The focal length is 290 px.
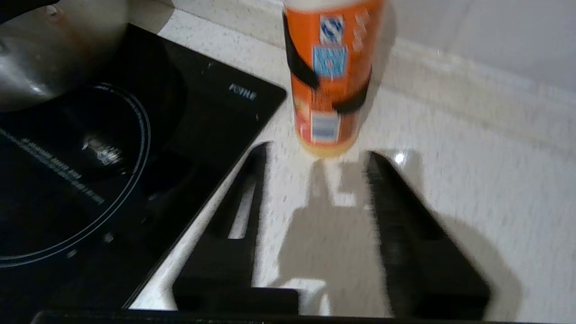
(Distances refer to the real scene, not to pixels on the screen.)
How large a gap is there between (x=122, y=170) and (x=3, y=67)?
0.127 metres

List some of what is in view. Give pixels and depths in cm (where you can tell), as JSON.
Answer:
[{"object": "cooktop", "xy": [135, 148], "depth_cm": 24.7}, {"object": "orange bottle", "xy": [330, 76]}]

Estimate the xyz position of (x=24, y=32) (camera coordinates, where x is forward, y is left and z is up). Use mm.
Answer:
(228, 209, 105)

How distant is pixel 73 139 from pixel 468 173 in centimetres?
33.1

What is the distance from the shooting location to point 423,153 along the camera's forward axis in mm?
230

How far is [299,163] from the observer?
23.1cm

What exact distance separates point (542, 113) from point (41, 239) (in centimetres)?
40.6

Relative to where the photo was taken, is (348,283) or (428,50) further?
(428,50)

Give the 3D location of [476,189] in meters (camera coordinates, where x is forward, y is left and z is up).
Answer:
(0.216, -0.138, -0.018)

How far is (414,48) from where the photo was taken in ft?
0.892

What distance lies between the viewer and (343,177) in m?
0.225

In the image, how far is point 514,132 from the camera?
0.236 m

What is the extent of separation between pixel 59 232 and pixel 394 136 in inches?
10.53

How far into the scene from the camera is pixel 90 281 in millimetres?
194

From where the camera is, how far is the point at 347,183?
0.729ft

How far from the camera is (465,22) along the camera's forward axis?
241mm

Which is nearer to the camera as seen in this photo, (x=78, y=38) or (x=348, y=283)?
(x=348, y=283)
